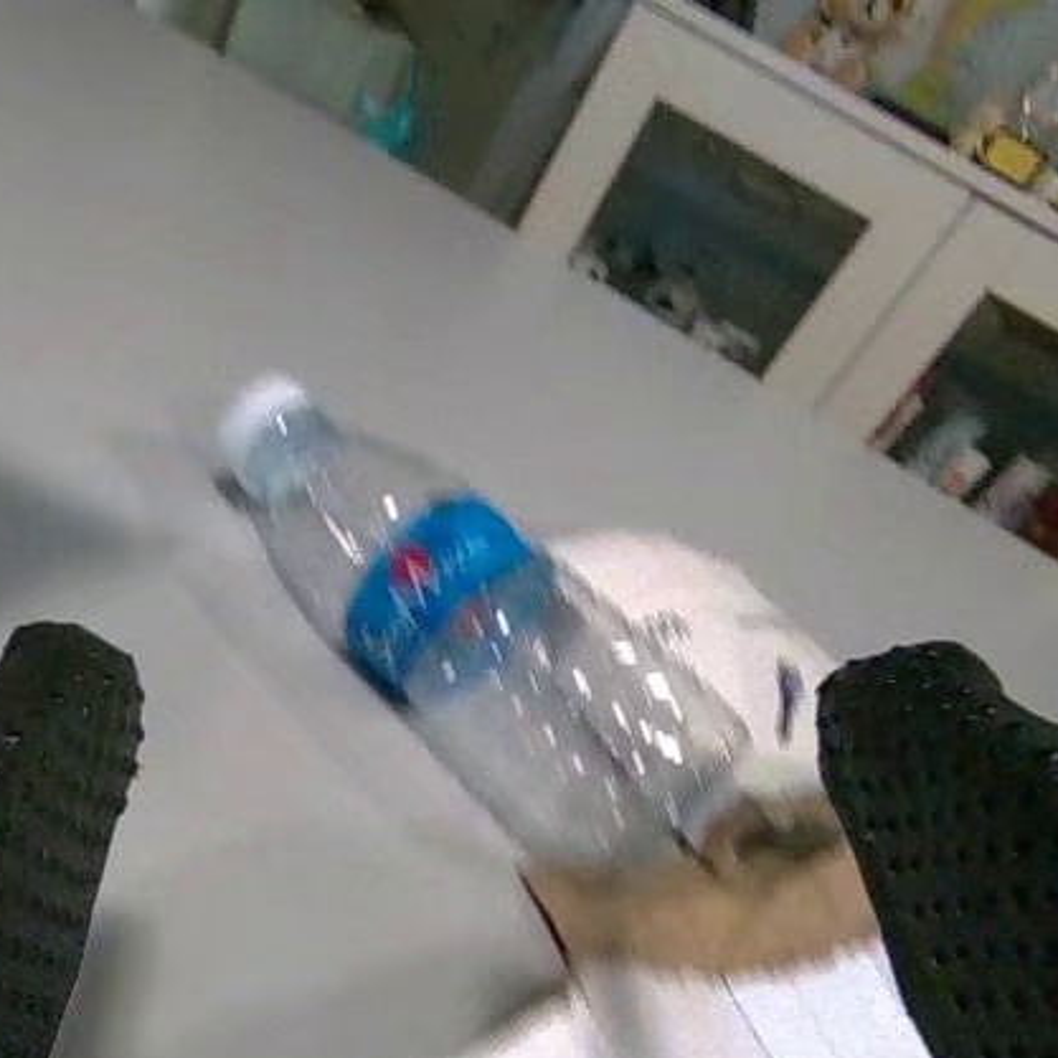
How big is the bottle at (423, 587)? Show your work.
Actual size ~ 15.6 cm
Opposite edges: (232, 408), (697, 844)
Size in pixels = sqrt((697 - 232)**2 + (844 - 408)**2) = 637 px
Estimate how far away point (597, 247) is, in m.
1.027
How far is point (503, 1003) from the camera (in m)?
0.192
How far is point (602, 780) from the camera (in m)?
0.223
